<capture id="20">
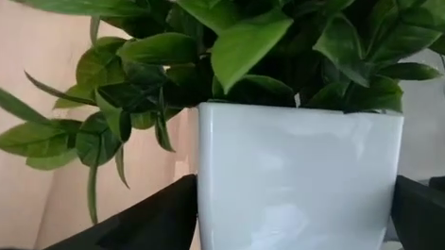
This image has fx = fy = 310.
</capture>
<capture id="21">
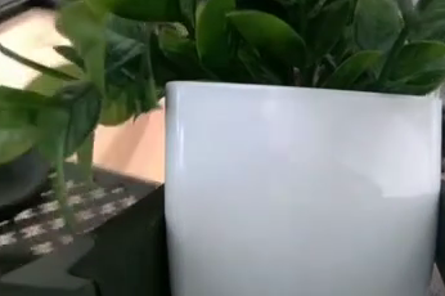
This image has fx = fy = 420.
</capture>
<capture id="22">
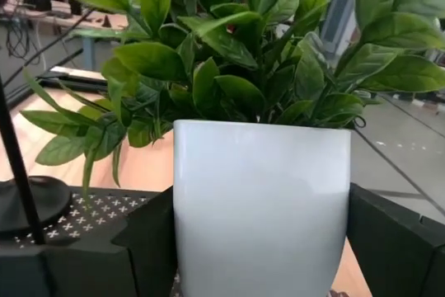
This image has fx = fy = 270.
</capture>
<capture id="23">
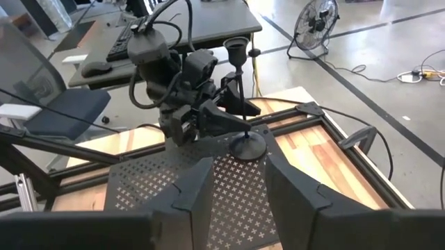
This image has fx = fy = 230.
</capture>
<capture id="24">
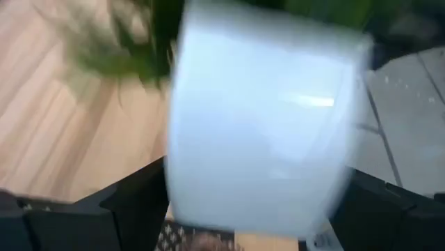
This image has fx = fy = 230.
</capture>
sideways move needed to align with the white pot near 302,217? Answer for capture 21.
4 mm left.
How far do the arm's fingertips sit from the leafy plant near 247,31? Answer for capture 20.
57 mm.
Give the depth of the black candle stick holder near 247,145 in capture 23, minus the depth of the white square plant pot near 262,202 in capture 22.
328 mm.
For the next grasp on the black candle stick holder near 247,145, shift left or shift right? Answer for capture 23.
Right.
